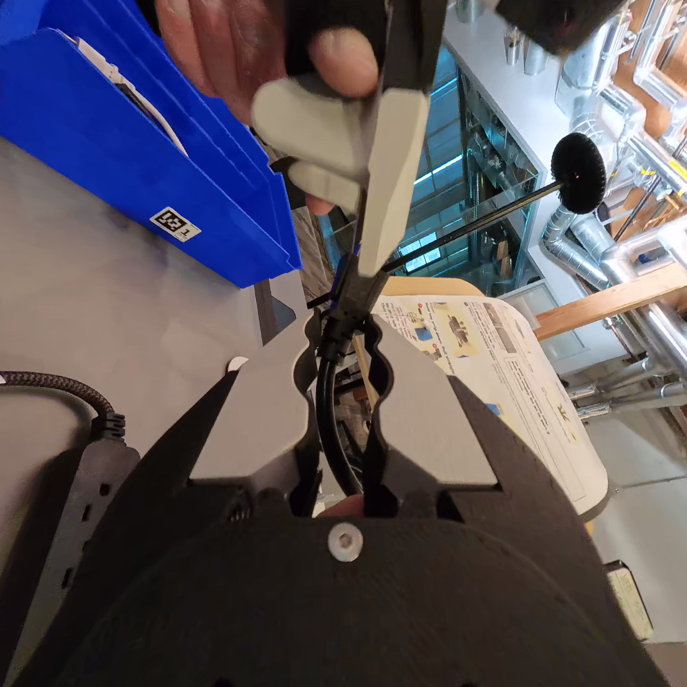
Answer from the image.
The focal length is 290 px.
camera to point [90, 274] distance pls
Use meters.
The camera is 0.241 m from point [90, 274].
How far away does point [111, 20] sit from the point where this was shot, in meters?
It's roughly 0.301 m from the lens.
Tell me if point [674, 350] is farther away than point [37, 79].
Yes
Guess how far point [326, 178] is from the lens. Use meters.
Maybe 0.163 m.
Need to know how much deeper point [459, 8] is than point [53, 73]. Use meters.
Roughly 3.379 m farther from the camera.
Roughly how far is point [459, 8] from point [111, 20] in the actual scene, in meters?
Straight line: 5.288 m.
